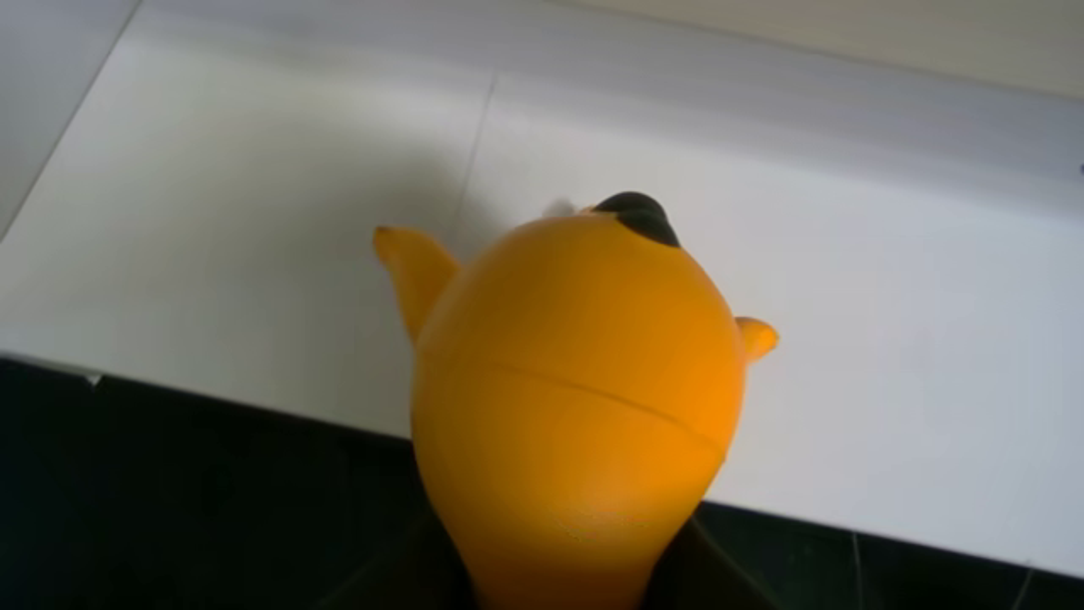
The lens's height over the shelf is 7.3 in.
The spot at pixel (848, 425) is 0.0 in above the shelf.
